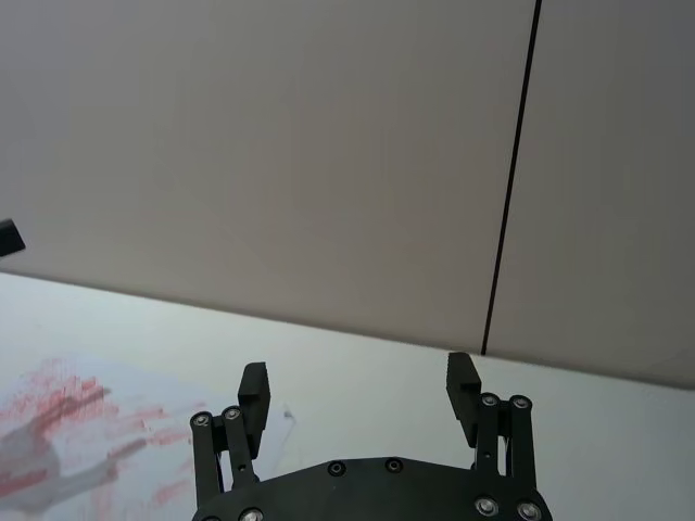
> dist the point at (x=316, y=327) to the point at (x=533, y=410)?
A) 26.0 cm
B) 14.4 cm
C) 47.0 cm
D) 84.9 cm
A)
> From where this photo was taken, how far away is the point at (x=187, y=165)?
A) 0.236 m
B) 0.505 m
B)
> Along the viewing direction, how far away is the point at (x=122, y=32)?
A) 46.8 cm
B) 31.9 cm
A)
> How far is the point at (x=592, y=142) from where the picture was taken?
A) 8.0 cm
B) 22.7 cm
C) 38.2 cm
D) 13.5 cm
C)
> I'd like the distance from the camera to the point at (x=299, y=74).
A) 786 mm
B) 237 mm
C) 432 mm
C)
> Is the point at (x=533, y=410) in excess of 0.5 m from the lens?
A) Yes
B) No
B)
